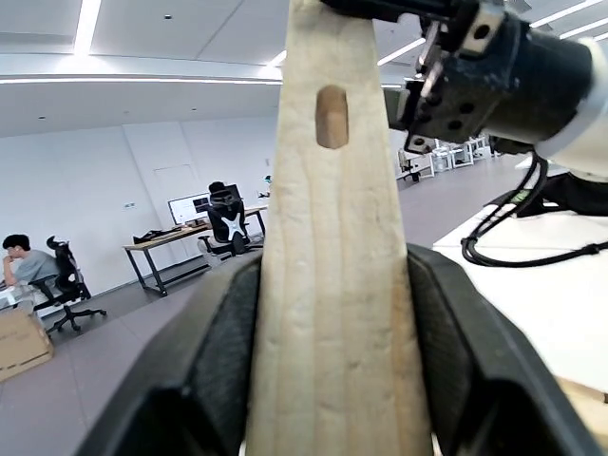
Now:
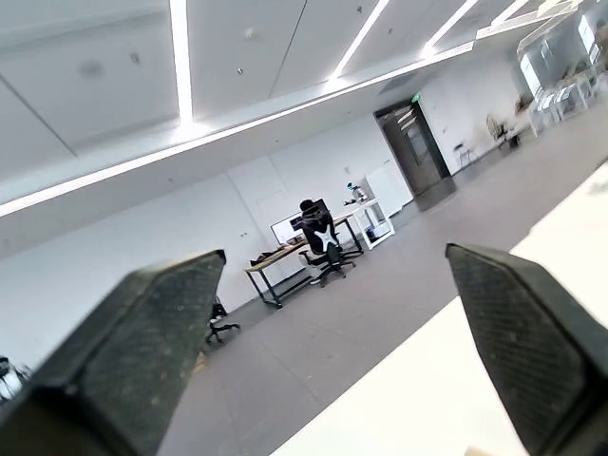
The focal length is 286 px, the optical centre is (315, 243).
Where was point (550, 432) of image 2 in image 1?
on the gripper
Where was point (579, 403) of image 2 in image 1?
on the gripper
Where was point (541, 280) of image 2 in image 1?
on the gripper
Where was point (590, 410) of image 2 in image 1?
on the gripper
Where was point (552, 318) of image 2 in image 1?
on the gripper
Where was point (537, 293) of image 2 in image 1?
on the gripper
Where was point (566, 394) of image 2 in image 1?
on the gripper
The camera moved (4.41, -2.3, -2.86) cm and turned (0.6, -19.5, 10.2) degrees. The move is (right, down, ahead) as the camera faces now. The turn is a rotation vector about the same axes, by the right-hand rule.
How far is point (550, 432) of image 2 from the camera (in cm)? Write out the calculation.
In image 1: it moves with the camera, so can't triangulate
Depth ≈ 5.5 cm
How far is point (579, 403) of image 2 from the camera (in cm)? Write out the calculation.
In image 1: it moves with the camera, so can't triangulate
Depth ≈ 4.8 cm
